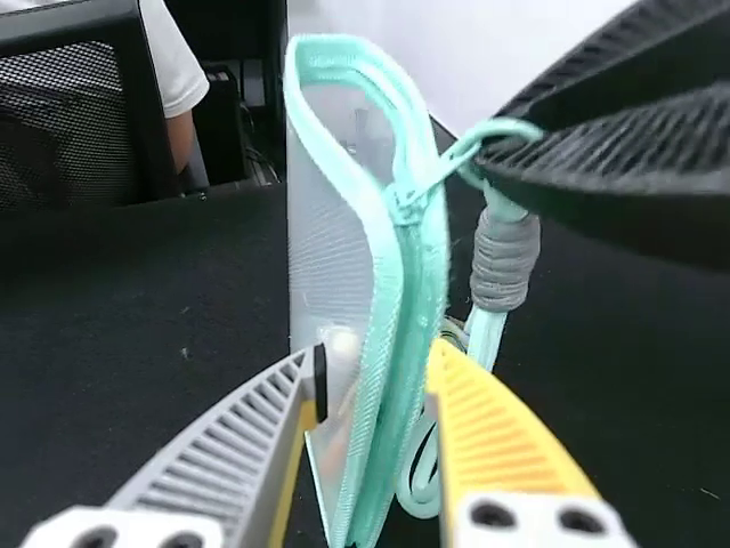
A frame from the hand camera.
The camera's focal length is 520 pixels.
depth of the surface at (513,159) 11.9 centimetres
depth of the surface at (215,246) 44.6 centimetres
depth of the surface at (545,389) 34.5 centimetres
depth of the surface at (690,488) 30.0 centimetres
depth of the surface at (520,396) 34.1 centimetres
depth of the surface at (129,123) 57.0 centimetres
